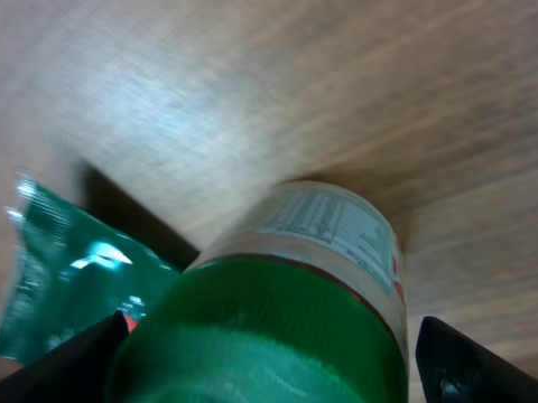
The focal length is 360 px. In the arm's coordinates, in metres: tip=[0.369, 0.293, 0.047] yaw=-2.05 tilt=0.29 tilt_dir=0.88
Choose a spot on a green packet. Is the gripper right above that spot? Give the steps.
Green packet: pixel (90, 274)
Where the gripper would land: (313, 237)
Error right in the picture ≈ -0.105 m
Error up in the picture ≈ -0.030 m
Picture right, in the arm's axes = (cos(yaw), sin(yaw)) = (cos(-2.05), sin(-2.05)) = (-0.461, -0.887)
Picture up, in the arm's axes = (-sin(yaw), cos(yaw)) = (0.887, -0.461)
Move = error right * picture right + error up * picture up = -0.105 * (-0.461, -0.887) + (-0.030) * (0.887, -0.461) = (0.022, 0.107) m
Target = tip + move = (0.369, 0.293) + (0.022, 0.107) = (0.391, 0.400) m
Distance to move = sqrt(0.022^2 + 0.107^2) = 0.109 m
Lined up (within 0.02 m)? 0.109 >= 0.02, so no
